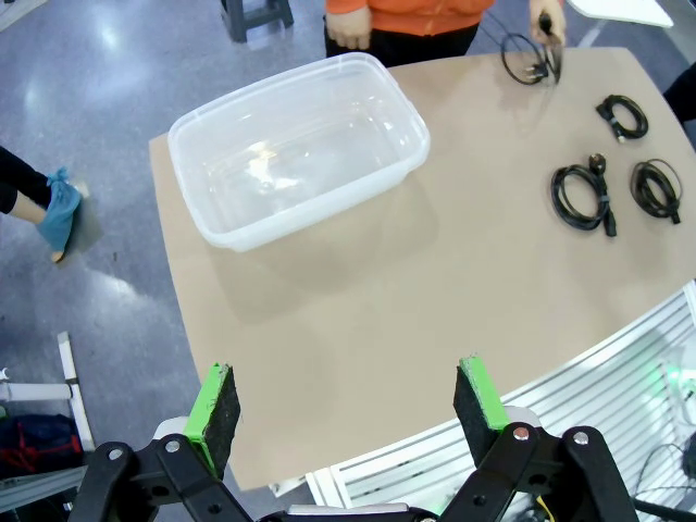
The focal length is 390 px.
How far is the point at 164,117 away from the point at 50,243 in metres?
0.806

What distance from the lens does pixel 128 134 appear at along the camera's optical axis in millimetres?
1656

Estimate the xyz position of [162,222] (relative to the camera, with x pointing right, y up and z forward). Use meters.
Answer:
(-0.298, 0.075, 0.588)

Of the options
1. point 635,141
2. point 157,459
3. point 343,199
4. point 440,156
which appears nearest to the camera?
point 157,459

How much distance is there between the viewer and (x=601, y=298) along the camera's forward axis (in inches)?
22.94

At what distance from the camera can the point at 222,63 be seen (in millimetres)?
1771

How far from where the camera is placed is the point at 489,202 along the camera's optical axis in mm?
615

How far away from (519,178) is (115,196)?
5.440ft

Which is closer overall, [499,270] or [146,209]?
[499,270]

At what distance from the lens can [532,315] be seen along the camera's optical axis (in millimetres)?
571

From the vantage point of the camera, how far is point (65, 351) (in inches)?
53.14

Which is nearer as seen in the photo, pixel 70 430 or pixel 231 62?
pixel 70 430

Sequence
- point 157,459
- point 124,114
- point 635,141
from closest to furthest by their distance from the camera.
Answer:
point 157,459, point 635,141, point 124,114

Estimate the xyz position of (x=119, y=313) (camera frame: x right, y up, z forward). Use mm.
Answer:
(-938, -186, 1433)

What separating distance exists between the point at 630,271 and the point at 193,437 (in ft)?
2.483

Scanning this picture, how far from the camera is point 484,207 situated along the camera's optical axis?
613 millimetres

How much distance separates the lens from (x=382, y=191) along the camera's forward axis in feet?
1.962

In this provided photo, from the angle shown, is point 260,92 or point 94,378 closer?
point 260,92

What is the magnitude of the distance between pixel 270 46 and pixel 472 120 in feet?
5.189

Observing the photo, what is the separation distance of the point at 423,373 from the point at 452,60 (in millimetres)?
593

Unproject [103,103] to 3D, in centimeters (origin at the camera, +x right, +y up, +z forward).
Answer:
(-130.6, 88.6, 170.7)

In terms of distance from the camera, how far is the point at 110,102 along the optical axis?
170.9cm

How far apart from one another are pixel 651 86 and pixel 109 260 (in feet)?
6.664
